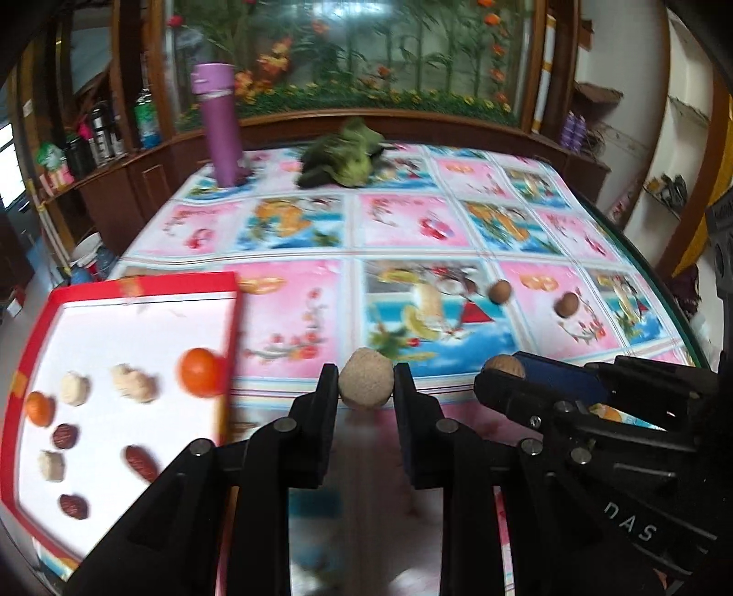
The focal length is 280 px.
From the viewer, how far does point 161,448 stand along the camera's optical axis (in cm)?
12.8

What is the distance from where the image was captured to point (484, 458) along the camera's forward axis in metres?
0.060

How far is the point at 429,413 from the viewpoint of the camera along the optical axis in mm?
83

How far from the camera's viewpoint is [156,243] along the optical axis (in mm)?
282

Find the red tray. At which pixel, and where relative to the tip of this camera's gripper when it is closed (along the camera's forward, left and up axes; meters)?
(231,330), offset (0.050, 0.091, 0.015)

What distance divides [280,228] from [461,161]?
36.8cm

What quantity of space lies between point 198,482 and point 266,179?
0.450 m

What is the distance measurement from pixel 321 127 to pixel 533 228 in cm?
101.0

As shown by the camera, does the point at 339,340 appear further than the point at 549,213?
No

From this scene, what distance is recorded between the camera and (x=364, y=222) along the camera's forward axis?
1.036ft

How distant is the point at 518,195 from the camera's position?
0.410 metres

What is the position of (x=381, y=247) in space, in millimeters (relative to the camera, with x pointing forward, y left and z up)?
(283, -18, 56)

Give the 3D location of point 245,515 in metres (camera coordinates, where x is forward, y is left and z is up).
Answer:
(0.042, 0.025, -0.044)

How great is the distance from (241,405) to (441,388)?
13.5 cm

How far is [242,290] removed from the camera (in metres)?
0.237

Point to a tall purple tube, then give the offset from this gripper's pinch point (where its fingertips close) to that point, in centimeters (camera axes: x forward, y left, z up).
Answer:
(220, 124), offset (19.3, 21.7, 30.4)

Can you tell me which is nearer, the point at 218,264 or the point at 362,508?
the point at 362,508

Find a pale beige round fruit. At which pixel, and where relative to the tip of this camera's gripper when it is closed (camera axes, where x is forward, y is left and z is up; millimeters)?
[366, 390], offset (-24, -2, 0)

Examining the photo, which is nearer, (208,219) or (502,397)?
(502,397)

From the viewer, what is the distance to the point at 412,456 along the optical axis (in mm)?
67
